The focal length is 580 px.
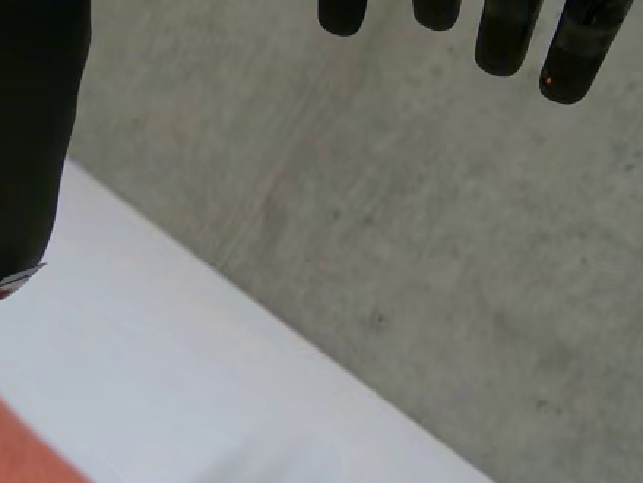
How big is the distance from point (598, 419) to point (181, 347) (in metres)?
0.447

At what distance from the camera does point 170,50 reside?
75.8 cm

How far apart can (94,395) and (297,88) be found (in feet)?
1.433

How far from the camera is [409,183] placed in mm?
668

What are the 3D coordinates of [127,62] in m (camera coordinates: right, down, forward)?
(-0.264, -0.245, 0.780)

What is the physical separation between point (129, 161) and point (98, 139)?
6.0 cm

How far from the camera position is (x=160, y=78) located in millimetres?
766

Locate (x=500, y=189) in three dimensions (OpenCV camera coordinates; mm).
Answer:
(198, -58, 636)

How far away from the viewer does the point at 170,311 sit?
59.3 cm

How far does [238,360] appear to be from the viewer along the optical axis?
0.577 m

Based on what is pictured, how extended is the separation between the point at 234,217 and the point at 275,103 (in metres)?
0.154

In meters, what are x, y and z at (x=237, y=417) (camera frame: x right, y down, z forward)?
(-0.071, 0.149, 0.491)

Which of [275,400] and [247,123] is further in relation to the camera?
[247,123]

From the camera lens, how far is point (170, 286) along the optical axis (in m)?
0.642

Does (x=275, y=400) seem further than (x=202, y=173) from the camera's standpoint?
No

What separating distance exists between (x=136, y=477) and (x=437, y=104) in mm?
486

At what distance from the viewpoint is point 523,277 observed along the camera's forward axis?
635 millimetres

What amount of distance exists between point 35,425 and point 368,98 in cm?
48.4

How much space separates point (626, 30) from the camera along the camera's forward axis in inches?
22.99

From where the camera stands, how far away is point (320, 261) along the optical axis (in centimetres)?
71.0
